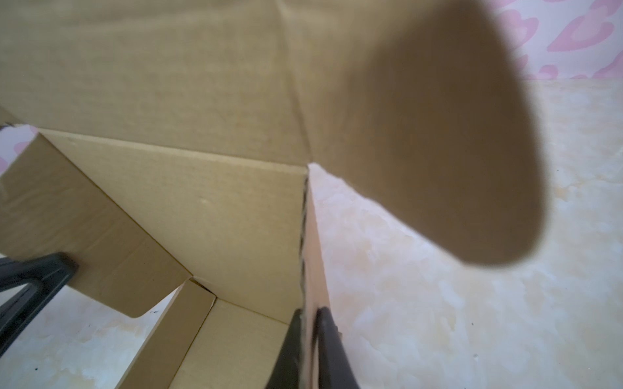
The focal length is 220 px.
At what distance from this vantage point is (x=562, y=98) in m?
0.35

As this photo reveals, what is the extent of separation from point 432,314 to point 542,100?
38.4 cm

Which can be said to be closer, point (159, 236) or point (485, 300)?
point (159, 236)

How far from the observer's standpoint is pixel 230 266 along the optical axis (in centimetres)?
14.1

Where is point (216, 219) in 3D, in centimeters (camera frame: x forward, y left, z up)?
(9.8, 4.2, -1.1)

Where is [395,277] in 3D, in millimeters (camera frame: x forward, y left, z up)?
(235, -89, -82)

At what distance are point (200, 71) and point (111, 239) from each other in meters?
0.15

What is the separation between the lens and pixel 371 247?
257mm

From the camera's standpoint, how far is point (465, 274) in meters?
0.23

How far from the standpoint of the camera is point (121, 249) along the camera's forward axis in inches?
5.78

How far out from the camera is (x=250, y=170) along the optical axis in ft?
0.21

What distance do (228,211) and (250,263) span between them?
0.05m

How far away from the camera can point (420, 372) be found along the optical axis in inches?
7.38

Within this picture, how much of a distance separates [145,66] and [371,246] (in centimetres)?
24.9

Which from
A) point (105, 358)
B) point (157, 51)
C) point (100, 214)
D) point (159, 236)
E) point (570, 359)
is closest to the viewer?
point (157, 51)

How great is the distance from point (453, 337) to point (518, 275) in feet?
0.30

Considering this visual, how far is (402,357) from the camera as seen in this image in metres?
0.20

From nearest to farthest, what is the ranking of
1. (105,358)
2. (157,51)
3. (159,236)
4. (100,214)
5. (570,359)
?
(157,51) < (100,214) < (159,236) < (570,359) < (105,358)

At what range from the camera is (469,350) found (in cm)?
19.1

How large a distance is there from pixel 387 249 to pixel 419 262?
0.04 metres

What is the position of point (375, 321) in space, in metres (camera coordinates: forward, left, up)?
(0.213, -0.062, -0.115)

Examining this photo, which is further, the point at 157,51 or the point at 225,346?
the point at 225,346

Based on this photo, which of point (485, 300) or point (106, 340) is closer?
point (485, 300)
